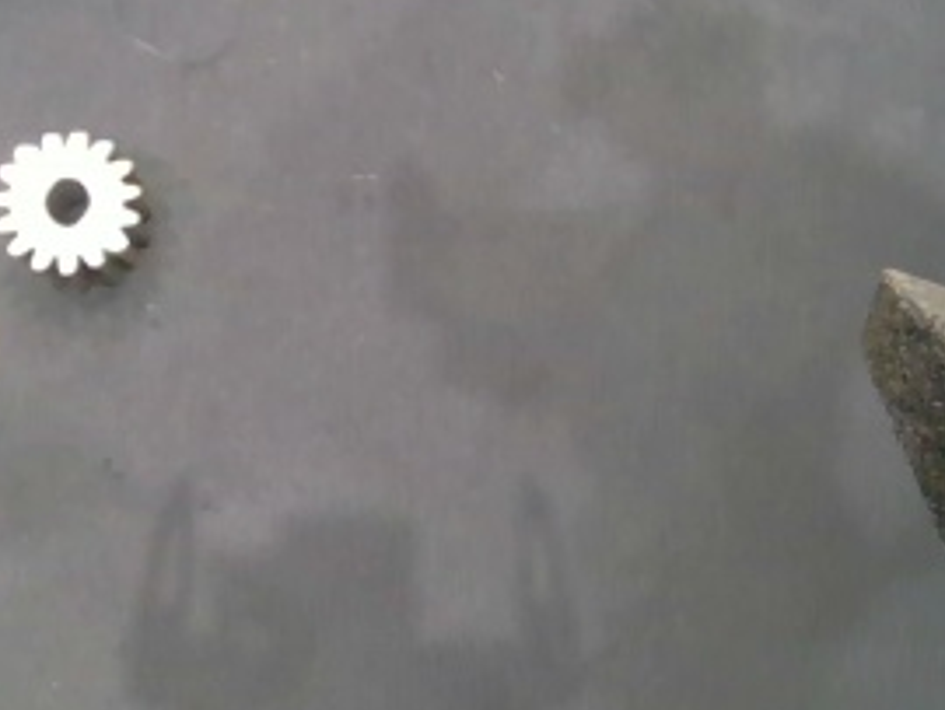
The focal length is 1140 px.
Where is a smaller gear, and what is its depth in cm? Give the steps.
Location: (71, 190)
Edges: (68, 134), (68, 274)
Apparent size = 274 - 134 = 140 px
Actual size ≈ 4.2 cm
Depth = focal length · actual size / apparent size = 1140 · 4.2 / 140 = 34.2 cm
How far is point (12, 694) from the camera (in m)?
0.338
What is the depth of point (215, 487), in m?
0.344
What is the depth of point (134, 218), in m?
0.329
